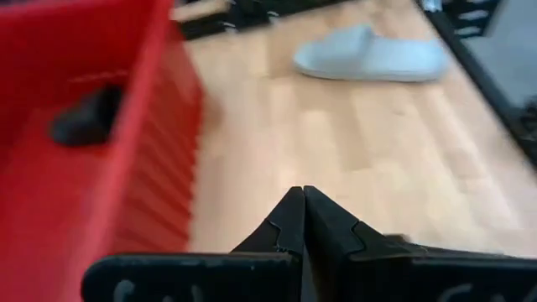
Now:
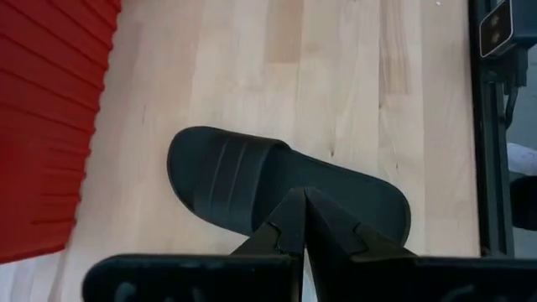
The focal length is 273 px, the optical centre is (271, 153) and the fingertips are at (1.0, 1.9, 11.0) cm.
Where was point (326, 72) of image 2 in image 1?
[402, 171]
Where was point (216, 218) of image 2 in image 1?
out of view
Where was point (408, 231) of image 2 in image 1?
out of view
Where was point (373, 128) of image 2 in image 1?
[465, 210]
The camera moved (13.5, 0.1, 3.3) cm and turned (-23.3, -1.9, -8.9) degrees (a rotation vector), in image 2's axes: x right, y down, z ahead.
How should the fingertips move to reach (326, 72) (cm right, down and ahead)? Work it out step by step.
Same point in image 1: (402, 171)
Lens distortion: small
With the camera's turn undone = (402, 171) rotated by (23.3, 1.9, 8.9) degrees = (424, 79)
Parallax in x = 424 - 326 = 98 px
Pixels from centre = 424 - 271 = 153 px
Depth = (focal length * move right - pixels from centre * move ahead) / parallax = (273 * 13.5 - 153 * 3.3) / 98 = (3685.5 - 504.9) / 98 = 3180.6 / 98 = 32.5 cm
Right of the camera: about 6.7 cm
Down from the camera: about -9.7 cm
Offset = (right, down, depth) - fingertips = (6.7, -9.7, 32.5) - (1.0, 1.9, 11.0) = (5.7, -11.6, 21.5) cm
Would the fingertips close on that exact spot? no
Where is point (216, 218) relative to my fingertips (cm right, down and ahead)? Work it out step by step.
Same point in image 1: out of view, so can't triangulate
Depth by eye: about 25.9 cm
Right of the camera = (x - centre x) * depth / focal length = (216 - 271) * 25.9 / 273 = -5.2 cm
Down from the camera = (y - centre y) * depth / focal length = (218 - 153) * 25.9 / 273 = 6.2 cm
Offset = (right, down, depth) - fingertips = (-5.2, 6.2, 25.9) - (1.0, 1.9, 11.0) = (-6.2, 4.3, 14.9) cm
Would the fingertips close on that exact spot? no
